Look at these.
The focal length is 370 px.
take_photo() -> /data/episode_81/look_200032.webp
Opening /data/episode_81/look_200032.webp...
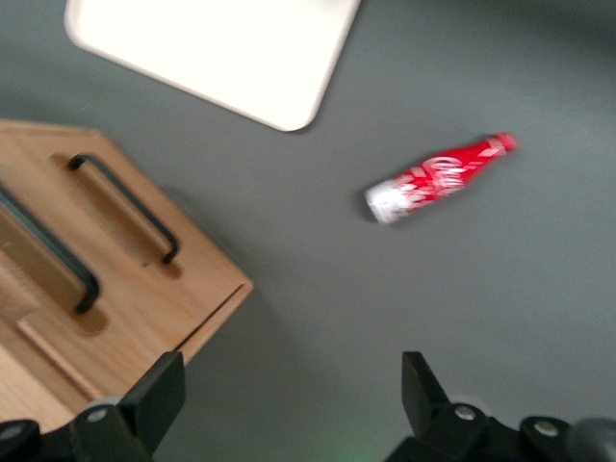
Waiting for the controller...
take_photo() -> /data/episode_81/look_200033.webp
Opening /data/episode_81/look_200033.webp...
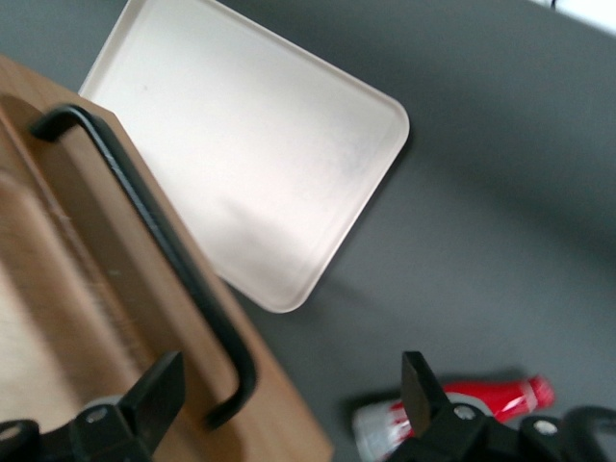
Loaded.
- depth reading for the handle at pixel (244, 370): 15 centimetres
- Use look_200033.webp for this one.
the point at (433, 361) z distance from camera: 40 centimetres
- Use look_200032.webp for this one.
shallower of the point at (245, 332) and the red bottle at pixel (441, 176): the red bottle at pixel (441, 176)
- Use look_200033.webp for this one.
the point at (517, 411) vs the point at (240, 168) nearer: the point at (517, 411)
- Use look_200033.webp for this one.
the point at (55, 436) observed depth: 10 centimetres
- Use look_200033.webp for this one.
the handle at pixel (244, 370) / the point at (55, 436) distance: 7 centimetres
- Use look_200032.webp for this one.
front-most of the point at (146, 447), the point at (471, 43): the point at (146, 447)
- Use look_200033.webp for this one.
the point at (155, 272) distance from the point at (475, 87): 38 centimetres
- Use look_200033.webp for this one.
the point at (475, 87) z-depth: 40 centimetres
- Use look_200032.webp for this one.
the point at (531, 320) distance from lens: 54 centimetres
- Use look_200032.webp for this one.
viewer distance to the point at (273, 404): 63 centimetres
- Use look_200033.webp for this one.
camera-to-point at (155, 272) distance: 18 centimetres
